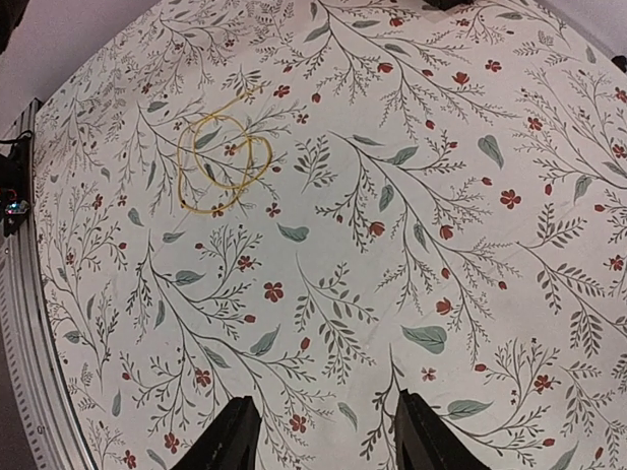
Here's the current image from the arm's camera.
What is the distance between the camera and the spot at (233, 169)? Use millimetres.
Around 314 mm.

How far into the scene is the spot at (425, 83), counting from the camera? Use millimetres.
The depth is 290 mm.

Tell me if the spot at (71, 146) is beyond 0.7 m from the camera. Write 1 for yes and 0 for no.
0

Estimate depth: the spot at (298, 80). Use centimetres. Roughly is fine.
The camera is 33 cm from the spot at (298, 80).

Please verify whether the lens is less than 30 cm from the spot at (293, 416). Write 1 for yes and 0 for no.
1

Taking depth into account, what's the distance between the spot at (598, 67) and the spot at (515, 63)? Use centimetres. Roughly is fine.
It's about 10 cm.

